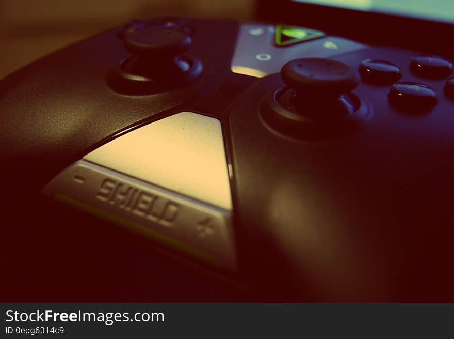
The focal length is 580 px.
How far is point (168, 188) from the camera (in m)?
0.122
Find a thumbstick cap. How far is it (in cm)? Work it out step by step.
Location: (320, 76)
Opposite edges: (280, 72), (359, 79)
Apparent size = √((359 − 280)² + (79 − 72)²) = 79 px
Actual size ≈ 1.7 cm
Depth = focal length × actual size ÷ apparent size = 580 × 1.7 ÷ 79 = 12.5 cm
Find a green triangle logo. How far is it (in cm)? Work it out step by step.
Location: (294, 34)
Opposite edges: (275, 35), (324, 33)
Apparent size = √((324 − 275)² + (35 − 33)²) = 49 px
Actual size ≈ 1.5 cm
Depth = focal length × actual size ÷ apparent size = 580 × 1.5 ÷ 49 = 17.8 cm
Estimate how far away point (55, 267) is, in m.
0.130
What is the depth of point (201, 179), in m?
0.123
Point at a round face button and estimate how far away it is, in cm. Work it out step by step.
Location: (412, 97)
Opposite edges: (388, 94), (436, 101)
Apparent size = √((436 − 388)² + (101 − 94)²) = 49 px
Actual size ≈ 1.1 cm
Depth = focal length × actual size ÷ apparent size = 580 × 1.1 ÷ 49 = 13.0 cm
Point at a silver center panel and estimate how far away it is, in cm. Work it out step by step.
Location: (161, 186)
Opposite edges: (74, 163), (230, 205)
Apparent size = √((230 − 74)² + (205 − 163)²) = 162 px
Actual size ≈ 3.5 cm
Depth = focal length × actual size ÷ apparent size = 580 × 3.5 ÷ 162 = 12.5 cm
